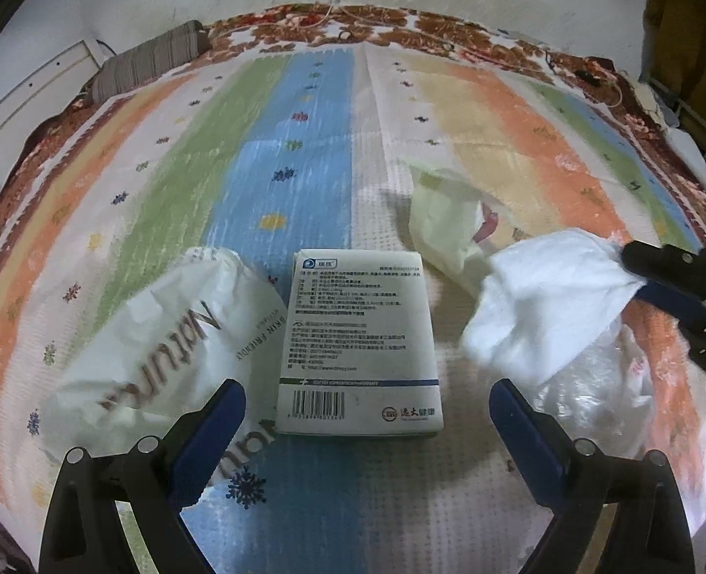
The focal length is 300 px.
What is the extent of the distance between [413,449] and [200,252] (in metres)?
0.14

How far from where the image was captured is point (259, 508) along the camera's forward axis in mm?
115

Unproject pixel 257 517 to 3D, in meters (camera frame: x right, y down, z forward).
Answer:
(-0.049, 0.112, 0.112)

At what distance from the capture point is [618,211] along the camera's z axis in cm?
25.4

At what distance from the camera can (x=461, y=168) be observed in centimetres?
26.0

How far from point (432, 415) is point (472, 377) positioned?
0.05m

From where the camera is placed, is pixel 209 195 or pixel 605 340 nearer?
pixel 605 340

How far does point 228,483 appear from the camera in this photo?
0.12m

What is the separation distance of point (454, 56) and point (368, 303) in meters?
0.72

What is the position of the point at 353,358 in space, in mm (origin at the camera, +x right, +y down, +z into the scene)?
(0, 31, 130)

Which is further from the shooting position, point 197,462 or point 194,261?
point 194,261

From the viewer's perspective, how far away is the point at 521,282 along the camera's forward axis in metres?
0.11

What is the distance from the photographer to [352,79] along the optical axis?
0.39 meters

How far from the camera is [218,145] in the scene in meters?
0.29

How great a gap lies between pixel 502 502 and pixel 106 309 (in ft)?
0.94

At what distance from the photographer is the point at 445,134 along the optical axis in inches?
11.61

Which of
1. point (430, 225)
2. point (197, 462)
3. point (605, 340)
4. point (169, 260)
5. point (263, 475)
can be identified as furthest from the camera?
point (169, 260)

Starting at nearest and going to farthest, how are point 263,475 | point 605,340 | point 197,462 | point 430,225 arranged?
point 197,462, point 605,340, point 263,475, point 430,225

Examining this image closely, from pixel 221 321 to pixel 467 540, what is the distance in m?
0.16

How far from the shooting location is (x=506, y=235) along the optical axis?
21.5 cm

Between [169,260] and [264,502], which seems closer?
[264,502]

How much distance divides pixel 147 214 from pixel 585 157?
0.55 m

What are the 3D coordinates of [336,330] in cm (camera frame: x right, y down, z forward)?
(-0.8, 2.0, 13.8)
